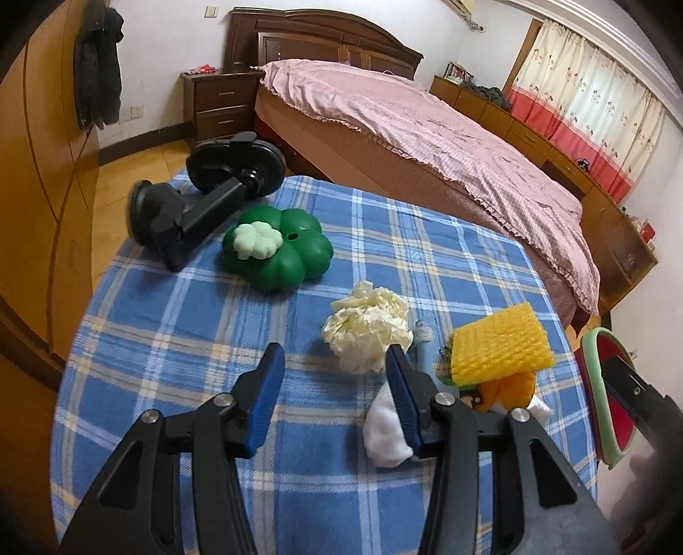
What depth does the camera see pixel (194, 113) at in centimetres? Answer in JSON.

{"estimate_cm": 109.7}

Please give distance of pixel (351, 268) from pixel (369, 331). (in centimetres) Answer in JSON.

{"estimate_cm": 10.4}

Which is the closer of the two, pixel (485, 209) or pixel (369, 331)? Answer in JSON.

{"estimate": "pixel (369, 331)"}

